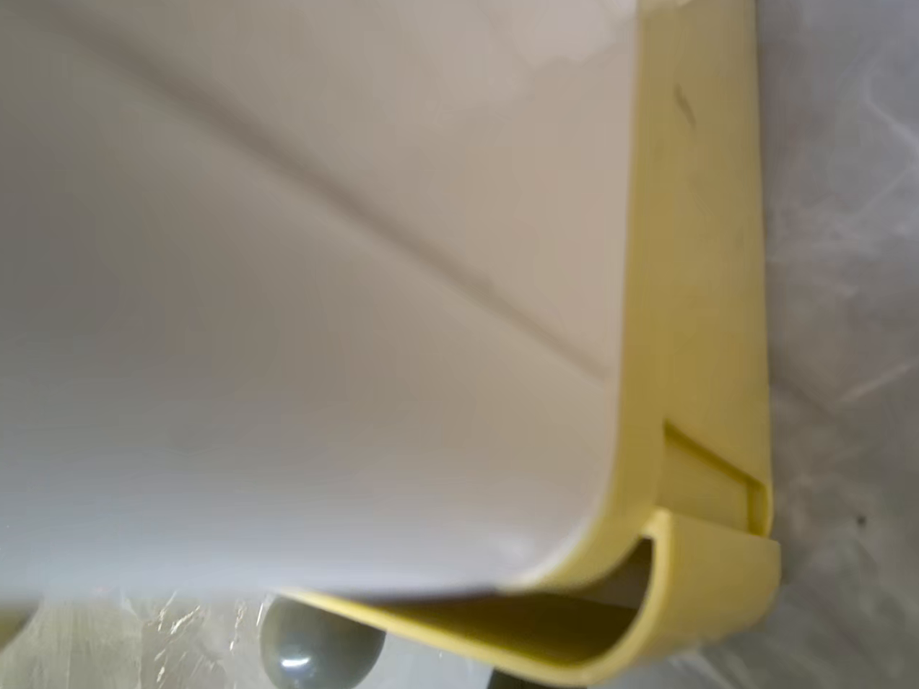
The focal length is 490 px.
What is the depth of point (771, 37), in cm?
13.4
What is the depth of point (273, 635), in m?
0.120
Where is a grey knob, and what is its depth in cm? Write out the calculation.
Location: (321, 650)
Edge pixels: (260, 638), (366, 674)
Size in pixels = sqrt((366 - 260)**2 + (674 - 638)**2) = 112 px
True size ~ 2.7 cm
Distance = focal length * true size / size in pixels = 490 * 2.7 / 112 = 11.8 cm
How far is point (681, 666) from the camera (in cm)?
10.7
